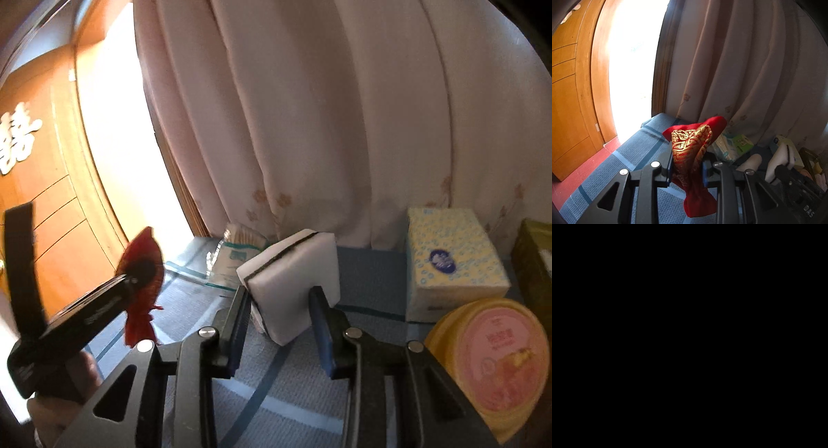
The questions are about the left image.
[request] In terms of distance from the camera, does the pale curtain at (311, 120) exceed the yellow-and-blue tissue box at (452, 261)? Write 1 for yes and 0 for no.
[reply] 1
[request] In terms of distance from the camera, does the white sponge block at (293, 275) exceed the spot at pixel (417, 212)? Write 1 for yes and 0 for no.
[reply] 0
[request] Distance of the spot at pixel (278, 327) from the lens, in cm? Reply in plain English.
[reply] In this image, the depth of the spot at pixel (278, 327) is roughly 11.6 cm.
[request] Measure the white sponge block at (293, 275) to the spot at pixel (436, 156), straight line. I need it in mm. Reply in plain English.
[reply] From the white sponge block at (293, 275) to the spot at pixel (436, 156) it is 196 mm.
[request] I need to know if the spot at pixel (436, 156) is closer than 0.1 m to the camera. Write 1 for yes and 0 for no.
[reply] 0
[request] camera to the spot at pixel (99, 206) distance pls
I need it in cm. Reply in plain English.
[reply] The spot at pixel (99, 206) is at a depth of 82.3 cm.
